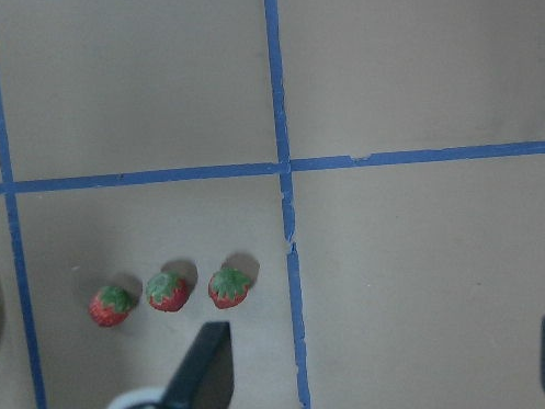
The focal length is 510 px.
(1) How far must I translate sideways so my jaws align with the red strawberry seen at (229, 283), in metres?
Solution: For the red strawberry seen at (229, 283): 0.105 metres to the left.
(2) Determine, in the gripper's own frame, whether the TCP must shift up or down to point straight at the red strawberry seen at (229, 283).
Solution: To aim directly at the red strawberry seen at (229, 283), the end effector must shift, in its own frame, down.
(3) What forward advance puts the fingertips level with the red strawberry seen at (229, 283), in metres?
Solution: Approximately 0.233 metres.
